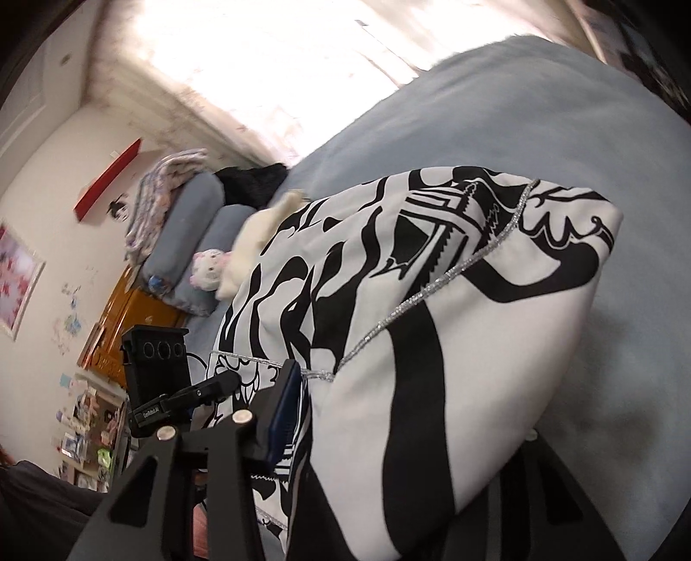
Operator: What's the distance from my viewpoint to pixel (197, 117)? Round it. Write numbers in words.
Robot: One hundred ten centimetres.
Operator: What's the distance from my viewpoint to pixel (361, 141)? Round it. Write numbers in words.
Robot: Seventy-two centimetres.
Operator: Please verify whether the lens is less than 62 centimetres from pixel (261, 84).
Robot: No.
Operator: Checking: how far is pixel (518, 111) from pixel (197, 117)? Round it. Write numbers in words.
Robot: One hundred fifty-nine centimetres.
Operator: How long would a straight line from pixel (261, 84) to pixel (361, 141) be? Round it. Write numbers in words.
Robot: Eighty-one centimetres.
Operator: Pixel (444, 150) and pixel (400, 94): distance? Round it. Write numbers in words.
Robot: Sixty-three centimetres.
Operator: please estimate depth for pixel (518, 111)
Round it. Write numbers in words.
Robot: Twenty-eight centimetres.
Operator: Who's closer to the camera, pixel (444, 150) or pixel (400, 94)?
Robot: Pixel (444, 150).
